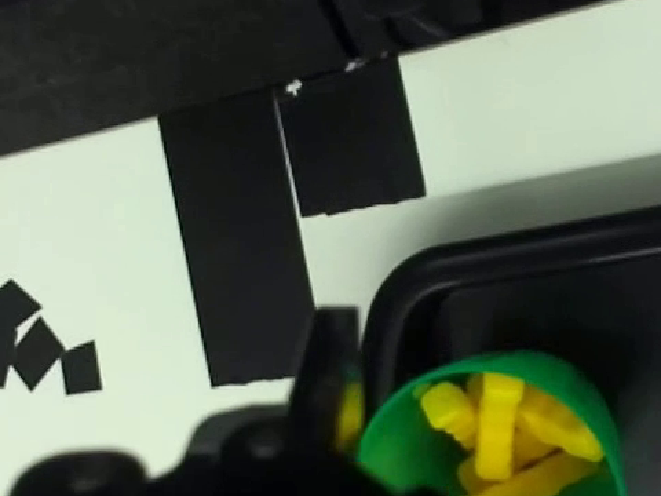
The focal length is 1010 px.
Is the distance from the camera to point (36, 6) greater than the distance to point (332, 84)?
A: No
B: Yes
B
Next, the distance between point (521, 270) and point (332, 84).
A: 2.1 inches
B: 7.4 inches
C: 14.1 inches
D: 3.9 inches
D
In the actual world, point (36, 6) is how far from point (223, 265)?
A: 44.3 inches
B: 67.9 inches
A
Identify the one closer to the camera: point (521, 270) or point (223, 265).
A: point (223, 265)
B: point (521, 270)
B
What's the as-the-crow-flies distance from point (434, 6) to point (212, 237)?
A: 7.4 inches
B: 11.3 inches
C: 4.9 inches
C
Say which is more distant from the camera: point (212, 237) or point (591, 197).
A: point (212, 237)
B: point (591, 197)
A
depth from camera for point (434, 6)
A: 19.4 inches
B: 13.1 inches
B
